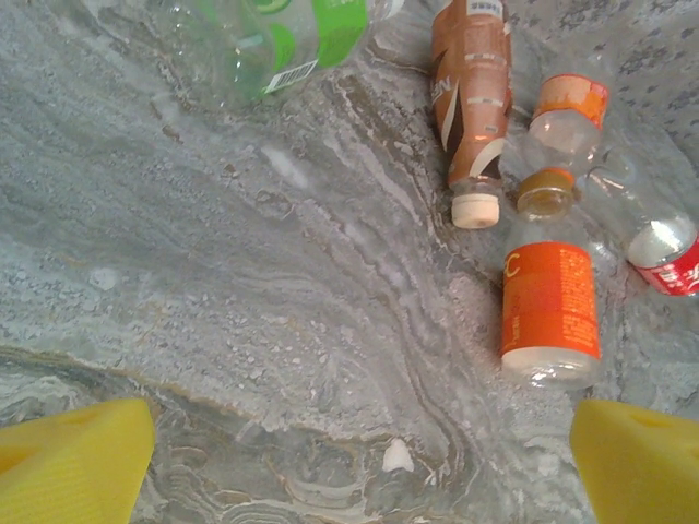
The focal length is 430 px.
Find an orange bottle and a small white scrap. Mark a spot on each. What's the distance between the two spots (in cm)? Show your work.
Orange bottle: at (472, 55), depth ≈ 29.2 cm
Small white scrap: at (397, 457), depth ≈ 24.2 cm
Gap across the image ≈ 25.9 cm
Depth gap = 29.2 - 24.2 = 5.0 cm
Distance = √(gap across the image² + depth gap²) = √(25.9² + 5.0²) = 26.4 cm
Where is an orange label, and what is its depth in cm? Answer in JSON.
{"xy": [549, 311], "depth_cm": 26.4}
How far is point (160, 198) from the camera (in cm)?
21.0
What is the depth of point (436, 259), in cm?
29.6
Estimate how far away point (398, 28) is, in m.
0.338
